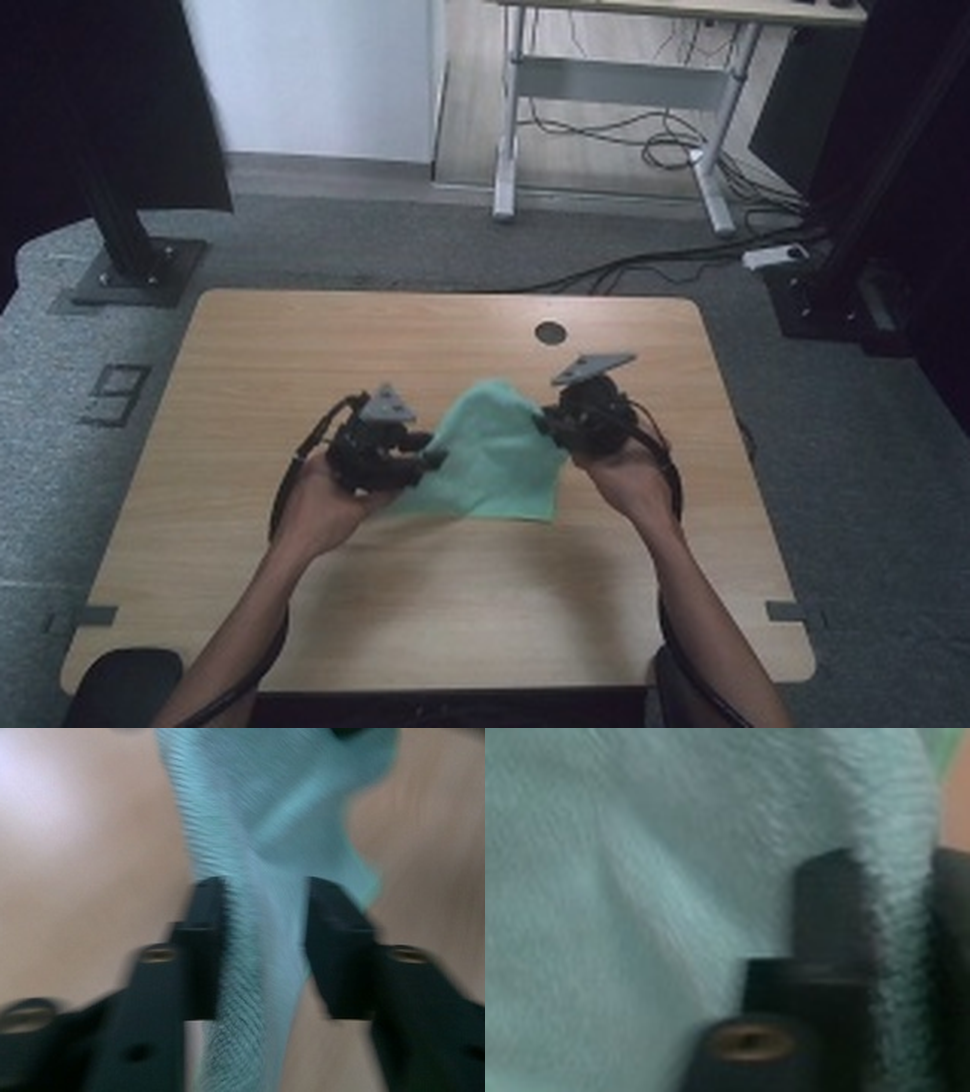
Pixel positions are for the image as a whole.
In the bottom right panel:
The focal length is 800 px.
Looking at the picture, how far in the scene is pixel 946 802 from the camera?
9.69 inches

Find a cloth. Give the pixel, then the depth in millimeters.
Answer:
[504, 777], 165 millimeters

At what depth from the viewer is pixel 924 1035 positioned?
8.6 cm

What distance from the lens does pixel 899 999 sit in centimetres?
8.7

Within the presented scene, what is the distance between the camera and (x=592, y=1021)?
0.175 metres

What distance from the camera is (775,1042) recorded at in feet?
0.225

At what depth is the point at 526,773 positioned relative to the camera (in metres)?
0.163

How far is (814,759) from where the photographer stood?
0.108 m

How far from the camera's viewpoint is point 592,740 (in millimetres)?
152
